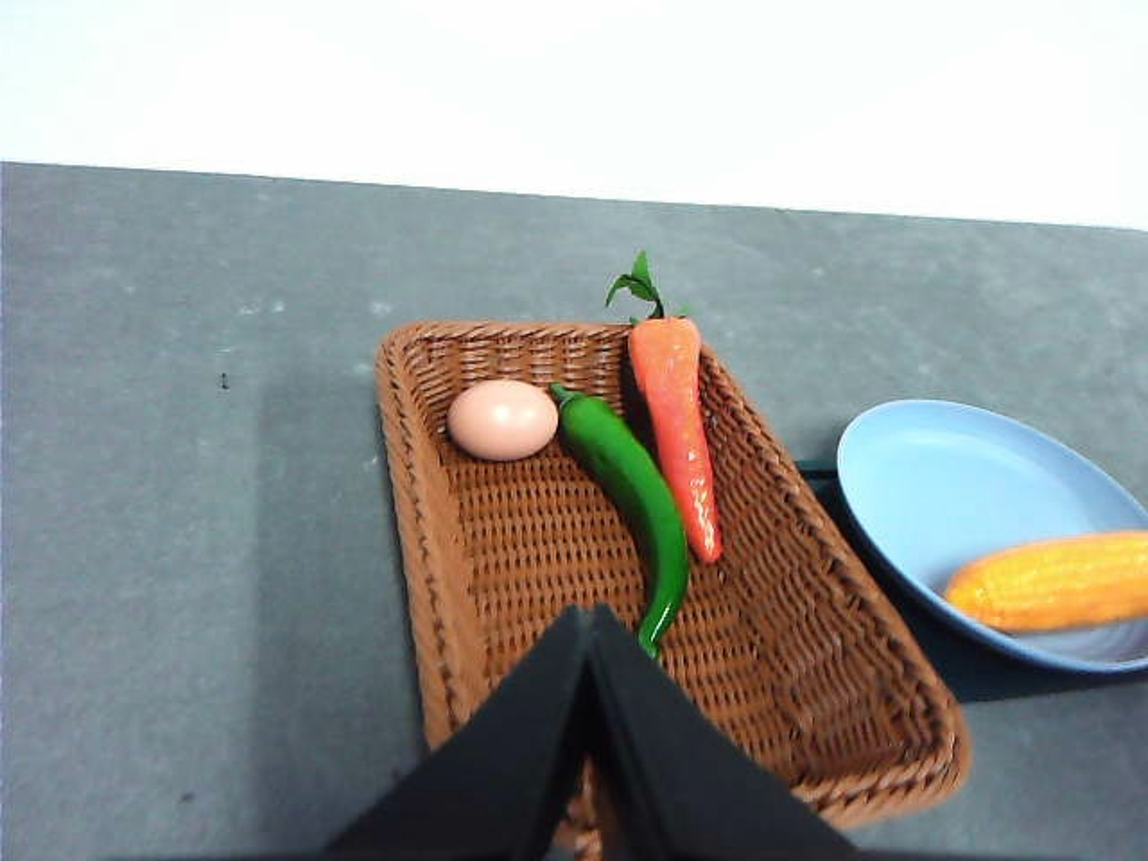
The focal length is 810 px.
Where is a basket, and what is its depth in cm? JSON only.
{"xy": [521, 576], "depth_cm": 39.1}
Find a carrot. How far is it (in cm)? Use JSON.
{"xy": [677, 426], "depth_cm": 43.5}
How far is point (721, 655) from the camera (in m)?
0.381
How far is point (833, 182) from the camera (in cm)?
85.1
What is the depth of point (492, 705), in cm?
9.0
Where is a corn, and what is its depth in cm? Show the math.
Pixel: (1055, 580)
Edges: (1044, 542), (1052, 629)
Size in the image = √((1052 − 1044)² + (629 − 542)²) = 87 px
Physical size ≈ 4.9 cm
Distance = focal length × physical size ÷ size in the image = 810 × 4.9 ÷ 87 = 45.6 cm
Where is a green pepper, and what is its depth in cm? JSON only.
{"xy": [630, 485], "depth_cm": 41.8}
